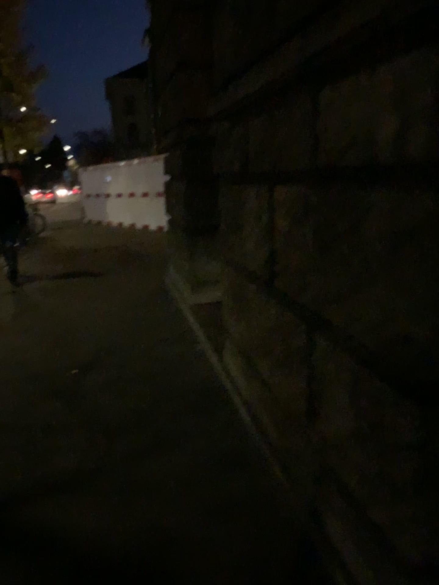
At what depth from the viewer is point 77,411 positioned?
3.00m

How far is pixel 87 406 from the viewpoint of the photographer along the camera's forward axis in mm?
3055

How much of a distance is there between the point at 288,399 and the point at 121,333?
8.63 ft

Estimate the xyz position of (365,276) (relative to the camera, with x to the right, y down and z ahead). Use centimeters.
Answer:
(42, -3, 139)

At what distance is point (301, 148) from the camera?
71.5 inches

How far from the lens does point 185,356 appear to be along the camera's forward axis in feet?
12.6

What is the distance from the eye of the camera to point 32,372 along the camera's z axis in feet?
12.1

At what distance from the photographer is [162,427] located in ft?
8.99

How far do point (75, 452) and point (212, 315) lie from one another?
2.02 m

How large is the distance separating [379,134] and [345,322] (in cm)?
58

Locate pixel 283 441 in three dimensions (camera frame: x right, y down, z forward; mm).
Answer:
(300, 717, 2266)

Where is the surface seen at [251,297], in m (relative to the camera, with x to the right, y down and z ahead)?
(0.18, 0.06, 2.63)

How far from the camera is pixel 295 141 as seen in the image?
1895 millimetres

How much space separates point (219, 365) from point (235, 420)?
0.77 metres

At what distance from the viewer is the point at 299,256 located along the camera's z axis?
190cm

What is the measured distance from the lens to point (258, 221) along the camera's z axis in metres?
2.40
